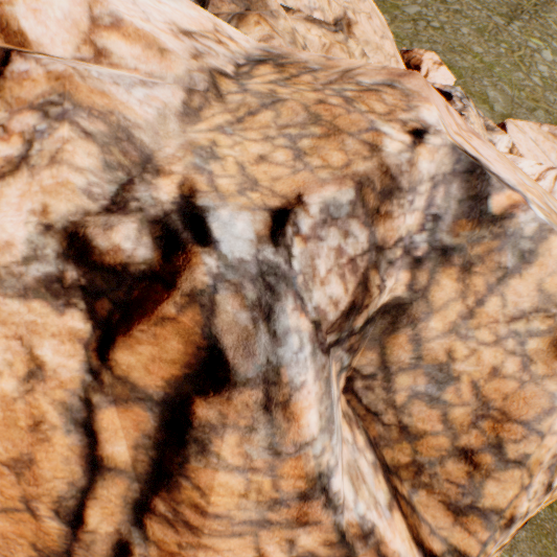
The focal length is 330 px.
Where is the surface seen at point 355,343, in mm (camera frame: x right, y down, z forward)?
(913, 780, 4004)

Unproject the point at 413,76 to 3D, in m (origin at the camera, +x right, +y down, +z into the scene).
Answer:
(1.76, -2.65, 4.57)

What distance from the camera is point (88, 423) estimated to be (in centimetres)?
322

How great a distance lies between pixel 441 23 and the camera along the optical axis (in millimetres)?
21398

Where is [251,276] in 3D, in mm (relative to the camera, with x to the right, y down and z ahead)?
(-244, -13, 2911)

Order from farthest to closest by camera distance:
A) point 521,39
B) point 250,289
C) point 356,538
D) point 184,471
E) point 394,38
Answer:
1. point 521,39
2. point 394,38
3. point 356,538
4. point 184,471
5. point 250,289

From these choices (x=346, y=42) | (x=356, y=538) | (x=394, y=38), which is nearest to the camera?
(x=356, y=538)

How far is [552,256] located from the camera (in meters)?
4.00

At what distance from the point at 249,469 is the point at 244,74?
15.1 ft

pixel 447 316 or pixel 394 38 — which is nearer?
pixel 447 316

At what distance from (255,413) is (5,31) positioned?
471cm

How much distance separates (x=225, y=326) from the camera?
2.72 meters

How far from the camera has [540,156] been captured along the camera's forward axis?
1500cm

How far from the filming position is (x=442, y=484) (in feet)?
13.5

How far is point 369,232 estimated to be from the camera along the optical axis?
3662 mm

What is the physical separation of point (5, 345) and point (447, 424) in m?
4.94

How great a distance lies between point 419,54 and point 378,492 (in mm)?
21033

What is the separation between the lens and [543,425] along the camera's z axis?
13.3 feet

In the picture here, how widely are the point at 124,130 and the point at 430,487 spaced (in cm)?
538

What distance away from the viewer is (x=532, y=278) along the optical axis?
13.3ft

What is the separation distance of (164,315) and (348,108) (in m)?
3.07

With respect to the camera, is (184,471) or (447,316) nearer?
(184,471)
